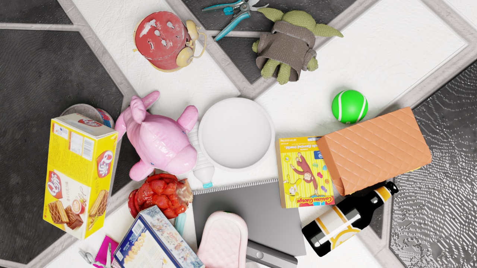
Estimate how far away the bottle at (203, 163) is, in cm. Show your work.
Edges: (191, 130), (210, 187)
True size ≈ 12.3 cm
Size in pixels = √((210 - 191)² + (187 - 130)²) = 60 px
Focal length ≈ 340 px
Distance = focal length × true size / size in pixels = 340 × 12.3 / 60 = 69.7 cm
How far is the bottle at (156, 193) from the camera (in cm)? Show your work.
Edges: (129, 195), (193, 195)
True size ≈ 12.7 cm
Size in pixels = 193 - 129 = 64 px
Distance = focal length × true size / size in pixels = 340 × 12.7 / 64 = 67.5 cm
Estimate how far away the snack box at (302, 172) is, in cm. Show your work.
Edges: (300, 137), (306, 206)
True size ≈ 13.0 cm
Size in pixels = √((306 - 300)² + (206 - 137)²) = 69 px
Distance = focal length × true size / size in pixels = 340 × 13.0 / 69 = 64.1 cm
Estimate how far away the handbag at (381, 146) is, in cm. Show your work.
Edges: (327, 169), (421, 133)
True size ≈ 18.1 cm
Size in pixels = √((421 - 327)² + (169 - 133)²) = 101 px
Distance = focal length × true size / size in pixels = 340 × 18.1 / 101 = 60.9 cm
